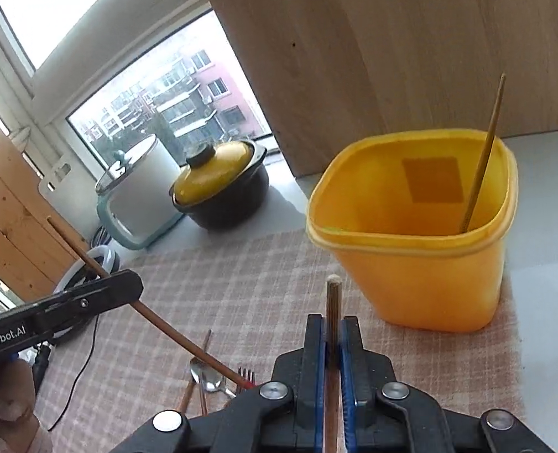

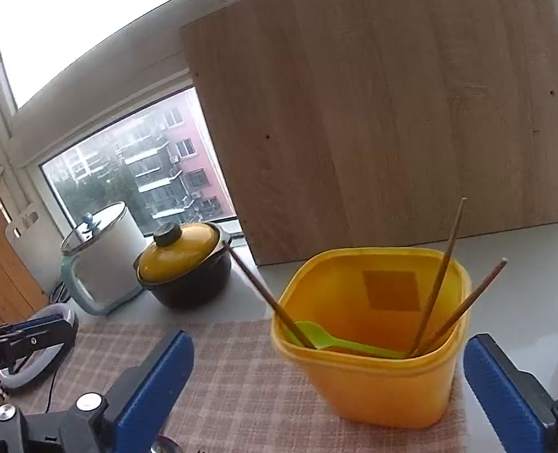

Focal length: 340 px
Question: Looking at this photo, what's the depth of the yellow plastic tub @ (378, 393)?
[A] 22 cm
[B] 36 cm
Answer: A

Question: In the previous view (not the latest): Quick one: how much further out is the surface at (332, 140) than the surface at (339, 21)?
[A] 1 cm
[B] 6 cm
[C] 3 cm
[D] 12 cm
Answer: D

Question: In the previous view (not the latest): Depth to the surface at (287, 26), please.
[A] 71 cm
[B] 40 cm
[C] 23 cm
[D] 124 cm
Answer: B

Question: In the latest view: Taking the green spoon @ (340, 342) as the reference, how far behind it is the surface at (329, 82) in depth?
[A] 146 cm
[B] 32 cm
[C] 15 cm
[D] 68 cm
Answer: C

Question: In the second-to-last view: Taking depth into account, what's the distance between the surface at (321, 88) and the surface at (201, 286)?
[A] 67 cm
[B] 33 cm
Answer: B

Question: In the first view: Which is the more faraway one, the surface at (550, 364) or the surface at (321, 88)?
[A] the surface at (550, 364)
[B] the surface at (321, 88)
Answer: B

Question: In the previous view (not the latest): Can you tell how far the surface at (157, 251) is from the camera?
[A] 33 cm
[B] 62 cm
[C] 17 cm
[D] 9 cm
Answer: B

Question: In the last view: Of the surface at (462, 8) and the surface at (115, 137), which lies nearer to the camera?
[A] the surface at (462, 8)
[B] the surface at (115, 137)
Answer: A

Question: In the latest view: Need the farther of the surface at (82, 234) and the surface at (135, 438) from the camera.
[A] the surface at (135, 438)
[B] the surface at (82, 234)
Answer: B

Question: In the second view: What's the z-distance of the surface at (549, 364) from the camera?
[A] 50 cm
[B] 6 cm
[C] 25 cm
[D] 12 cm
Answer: C

